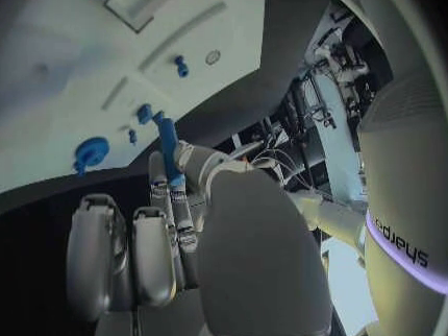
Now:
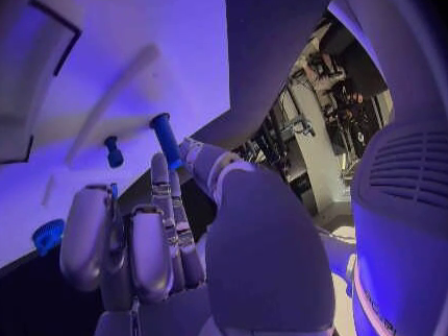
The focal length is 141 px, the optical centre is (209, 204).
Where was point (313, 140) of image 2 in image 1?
[333, 131]
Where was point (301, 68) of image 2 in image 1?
[324, 58]
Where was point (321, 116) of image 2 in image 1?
[343, 108]
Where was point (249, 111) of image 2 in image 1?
[274, 77]
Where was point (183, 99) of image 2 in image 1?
[231, 47]
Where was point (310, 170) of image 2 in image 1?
[329, 162]
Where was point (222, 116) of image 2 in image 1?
[253, 75]
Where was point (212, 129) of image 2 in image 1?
[243, 87]
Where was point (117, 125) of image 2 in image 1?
[187, 49]
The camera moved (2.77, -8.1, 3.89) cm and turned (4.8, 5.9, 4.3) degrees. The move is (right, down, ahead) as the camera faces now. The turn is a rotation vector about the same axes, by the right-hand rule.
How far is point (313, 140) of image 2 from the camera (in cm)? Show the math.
Same point in image 1: (333, 131)
Lens distortion: too large to triangulate
Depth by eye ~ 210.1 cm
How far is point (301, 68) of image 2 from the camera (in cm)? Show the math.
Same point in image 1: (324, 58)
Lens distortion: too large to triangulate
Depth by eye ~ 156.3 cm
